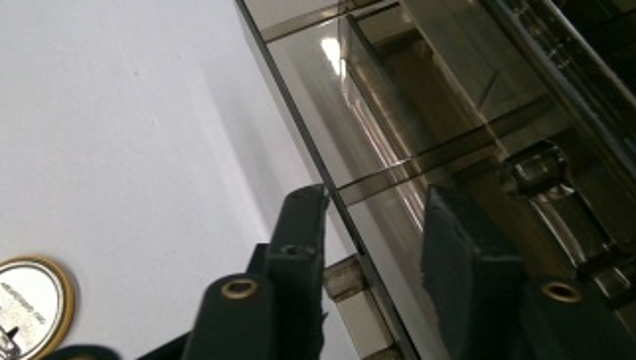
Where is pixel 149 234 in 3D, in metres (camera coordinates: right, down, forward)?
(-0.070, 0.023, 0.179)

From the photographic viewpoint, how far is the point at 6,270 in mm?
178

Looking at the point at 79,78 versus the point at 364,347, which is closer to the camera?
the point at 364,347

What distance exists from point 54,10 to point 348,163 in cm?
17.9

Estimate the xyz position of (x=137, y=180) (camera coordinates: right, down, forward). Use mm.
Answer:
(-78, 0, 189)

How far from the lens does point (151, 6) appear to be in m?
0.226

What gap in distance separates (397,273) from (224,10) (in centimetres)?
15.6

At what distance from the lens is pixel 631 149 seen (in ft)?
0.229

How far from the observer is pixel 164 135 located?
0.196 meters

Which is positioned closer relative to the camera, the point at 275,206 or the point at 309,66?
the point at 275,206

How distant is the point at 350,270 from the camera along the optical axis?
0.328 ft

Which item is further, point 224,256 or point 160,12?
point 160,12

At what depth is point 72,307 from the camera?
0.169 m

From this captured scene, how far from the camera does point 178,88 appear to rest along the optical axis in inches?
8.09

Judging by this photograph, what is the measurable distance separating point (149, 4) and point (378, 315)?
8.06 inches

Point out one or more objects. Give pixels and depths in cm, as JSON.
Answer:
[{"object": "small handle", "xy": [362, 323], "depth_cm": 9.9}]

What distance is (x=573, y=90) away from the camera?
0.245ft

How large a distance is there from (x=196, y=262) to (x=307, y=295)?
0.379 feet
